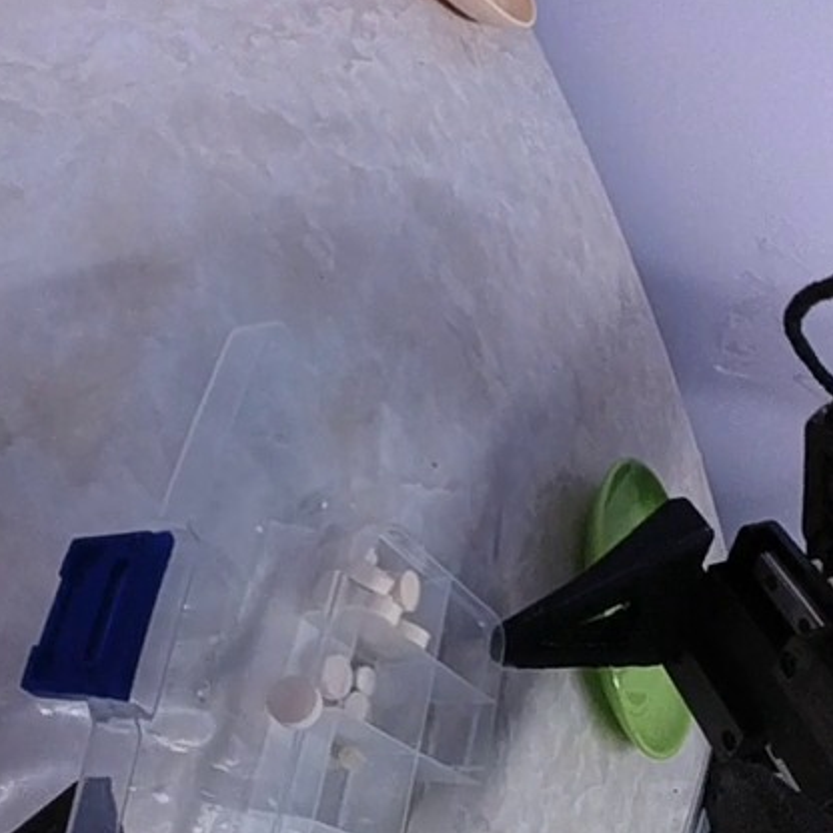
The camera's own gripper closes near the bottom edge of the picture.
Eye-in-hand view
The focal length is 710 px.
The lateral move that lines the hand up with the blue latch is 0.05 metres left.
